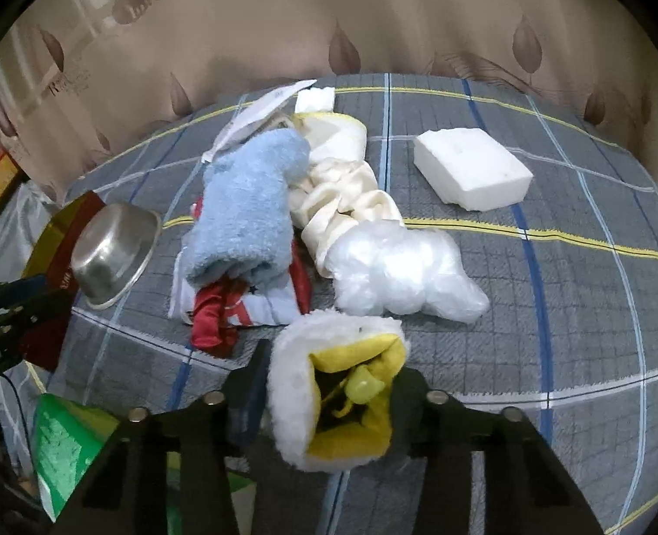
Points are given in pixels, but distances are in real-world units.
Pixel [452, 165] from pixel [407, 177], distance? 4.5 cm
What's the distance from my viewpoint to pixel [291, 384]? 8.3 cm
Which object, pixel [511, 382] or pixel [407, 177], has more distance to the camera? Pixel [407, 177]
Between pixel [300, 53] and pixel [452, 165], which is at greater depth? Pixel [300, 53]
Measured from the camera, is pixel [357, 431] farther than pixel [185, 320]? (yes/no) No
